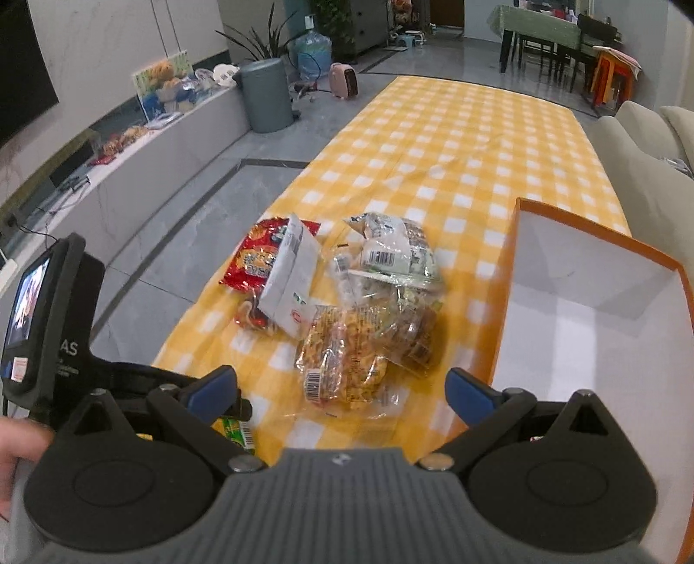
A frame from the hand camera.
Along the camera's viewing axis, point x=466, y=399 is 10.7 cm out.
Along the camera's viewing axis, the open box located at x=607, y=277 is 26.4 cm out.
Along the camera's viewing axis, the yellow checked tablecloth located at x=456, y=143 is 55.3 cm out.
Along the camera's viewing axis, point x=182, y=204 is 125.8 cm out.
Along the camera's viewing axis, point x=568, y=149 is 54.0 cm out.
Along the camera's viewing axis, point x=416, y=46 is 314.9 cm out.
